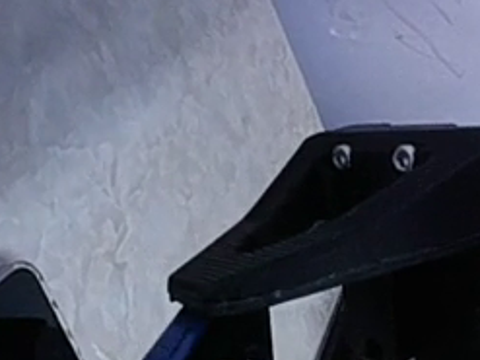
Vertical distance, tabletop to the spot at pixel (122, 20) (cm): 0.0
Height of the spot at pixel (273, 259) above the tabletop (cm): 17.6
